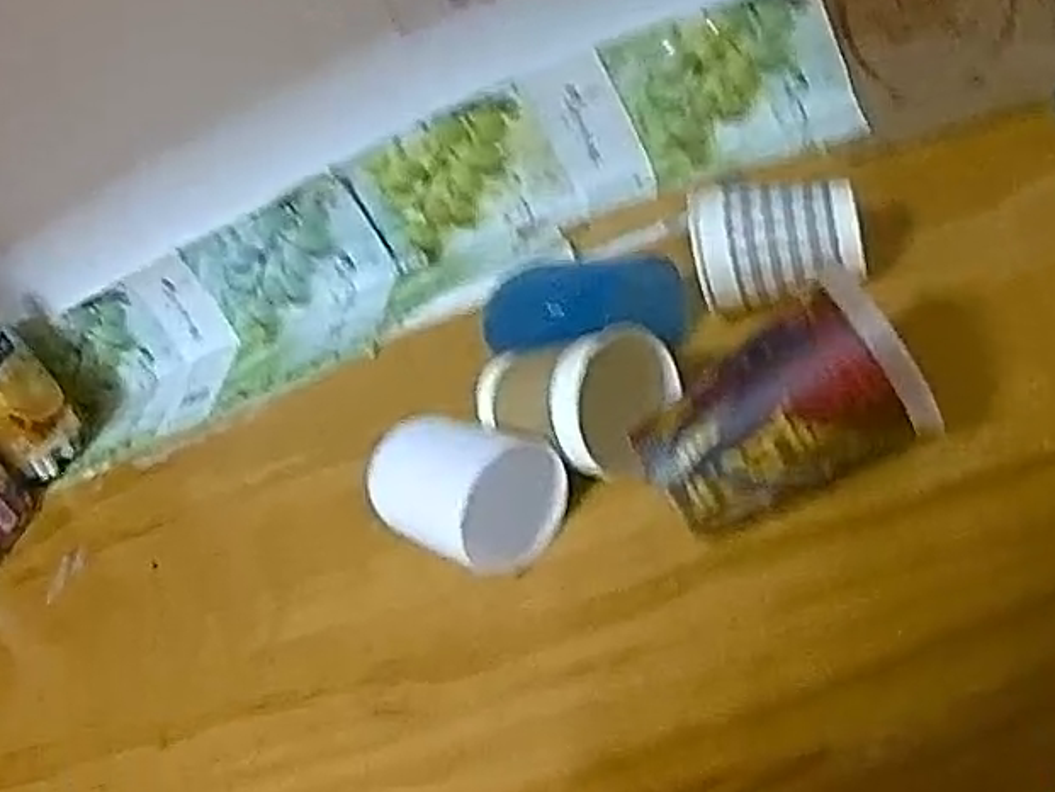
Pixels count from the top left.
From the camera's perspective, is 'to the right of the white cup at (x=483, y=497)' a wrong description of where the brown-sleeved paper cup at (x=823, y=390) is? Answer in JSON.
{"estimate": "no"}

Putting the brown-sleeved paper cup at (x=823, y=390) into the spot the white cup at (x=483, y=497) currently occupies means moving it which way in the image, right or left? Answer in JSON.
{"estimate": "left"}

